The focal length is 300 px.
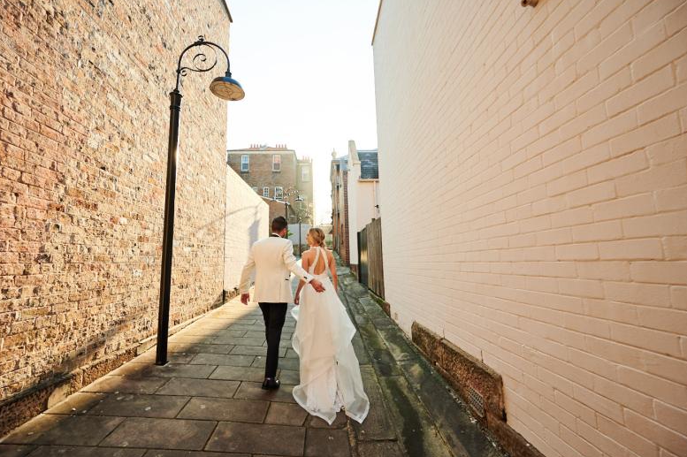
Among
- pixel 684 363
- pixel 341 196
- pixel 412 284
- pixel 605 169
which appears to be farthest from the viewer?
pixel 341 196

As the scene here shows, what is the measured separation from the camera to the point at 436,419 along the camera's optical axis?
9.63 ft

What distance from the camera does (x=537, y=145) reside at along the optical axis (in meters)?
2.07

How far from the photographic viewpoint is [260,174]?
3564cm

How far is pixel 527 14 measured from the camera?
214cm

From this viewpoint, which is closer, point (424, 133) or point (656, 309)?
point (656, 309)

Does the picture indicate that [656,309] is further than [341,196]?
No

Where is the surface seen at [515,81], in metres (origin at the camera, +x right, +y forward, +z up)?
(1.31, 2.28, 1.12)

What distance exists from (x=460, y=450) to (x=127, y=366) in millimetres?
4129

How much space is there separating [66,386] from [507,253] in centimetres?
449

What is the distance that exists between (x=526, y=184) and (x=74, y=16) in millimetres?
4943

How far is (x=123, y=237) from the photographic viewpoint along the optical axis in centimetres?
420

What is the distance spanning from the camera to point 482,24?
2.73 meters

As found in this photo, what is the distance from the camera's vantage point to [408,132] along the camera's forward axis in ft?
16.8

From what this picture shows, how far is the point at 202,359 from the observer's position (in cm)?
437

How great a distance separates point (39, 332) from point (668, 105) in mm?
4911

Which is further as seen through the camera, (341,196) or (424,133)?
(341,196)

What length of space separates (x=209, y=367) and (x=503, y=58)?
4771 mm

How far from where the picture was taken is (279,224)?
394 centimetres

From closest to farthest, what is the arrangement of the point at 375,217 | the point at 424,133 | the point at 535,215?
the point at 535,215 → the point at 424,133 → the point at 375,217

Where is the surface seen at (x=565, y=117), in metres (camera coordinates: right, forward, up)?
(1.34, 1.81, 0.67)

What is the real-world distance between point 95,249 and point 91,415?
1.81 metres

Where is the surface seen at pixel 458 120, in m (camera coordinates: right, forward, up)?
(1.25, 3.26, 1.17)
